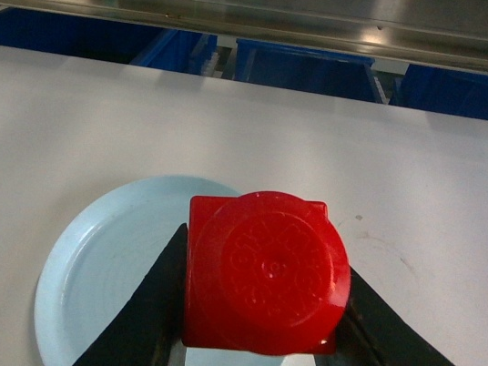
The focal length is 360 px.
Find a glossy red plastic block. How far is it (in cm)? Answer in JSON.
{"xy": [268, 286], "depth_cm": 6.3}
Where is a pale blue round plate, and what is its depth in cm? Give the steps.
Location: (100, 259)
Edge pixels: (35, 330), (185, 176)
Size in pixels = sqrt((185 - 35)^2 + (330 - 176)^2) = 215 px
Real size: about 15.6 cm
Depth = focal length * real size / size in pixels = 360 * 15.6 / 215 = 26.1 cm
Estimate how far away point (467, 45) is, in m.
0.337
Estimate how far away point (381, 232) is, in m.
0.315
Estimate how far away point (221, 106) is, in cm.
42.0
